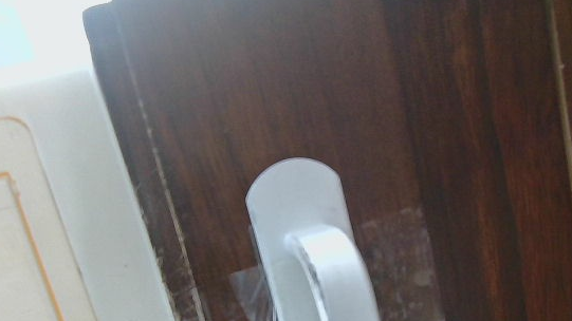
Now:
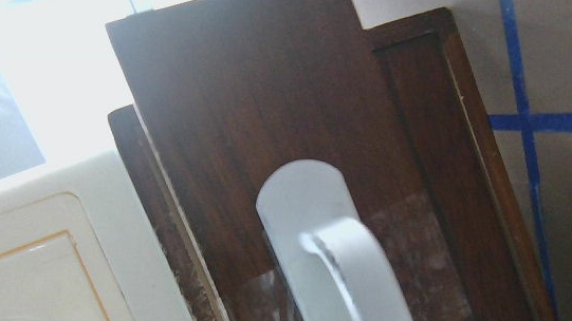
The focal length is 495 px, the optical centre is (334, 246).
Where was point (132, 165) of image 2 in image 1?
[112, 93]
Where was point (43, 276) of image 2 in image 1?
out of view
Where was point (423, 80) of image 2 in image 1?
[517, 36]
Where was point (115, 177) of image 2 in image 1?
[86, 107]
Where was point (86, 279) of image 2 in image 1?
[29, 245]
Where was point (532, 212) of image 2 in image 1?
out of view
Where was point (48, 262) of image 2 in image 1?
out of view
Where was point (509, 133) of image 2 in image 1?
out of view
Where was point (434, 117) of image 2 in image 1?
[521, 88]
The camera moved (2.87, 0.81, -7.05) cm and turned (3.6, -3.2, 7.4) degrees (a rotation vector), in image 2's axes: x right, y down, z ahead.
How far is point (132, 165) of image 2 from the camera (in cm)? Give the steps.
In image 1: (112, 93)
Lens distortion: small
Without the rotation = (112, 93) rotated by (-3.6, 3.2, -7.4) degrees = (132, 156)
Disparity in y = 156 - 165 = -9 px, too small to triangulate
Estimated depth: about 26.3 cm
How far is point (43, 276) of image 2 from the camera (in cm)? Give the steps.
In image 1: out of view, so can't triangulate
Estimated depth: about 25.7 cm
